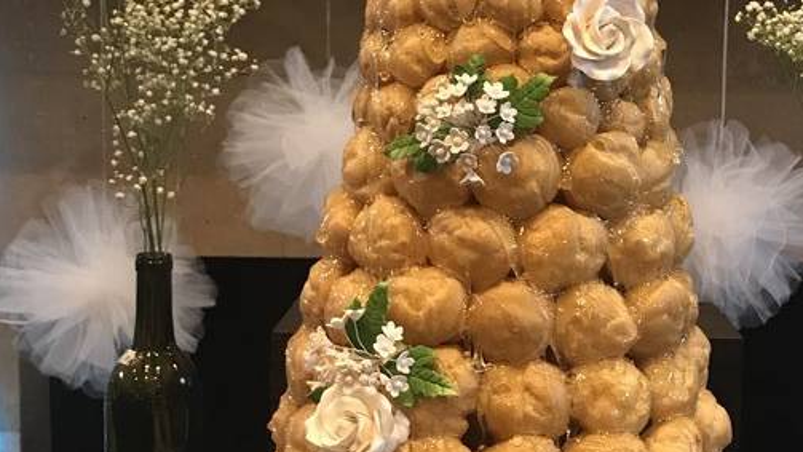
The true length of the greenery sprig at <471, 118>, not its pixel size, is 0.12 m.
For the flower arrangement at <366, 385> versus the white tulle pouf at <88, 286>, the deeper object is the white tulle pouf.
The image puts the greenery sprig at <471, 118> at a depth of 1.22 m.
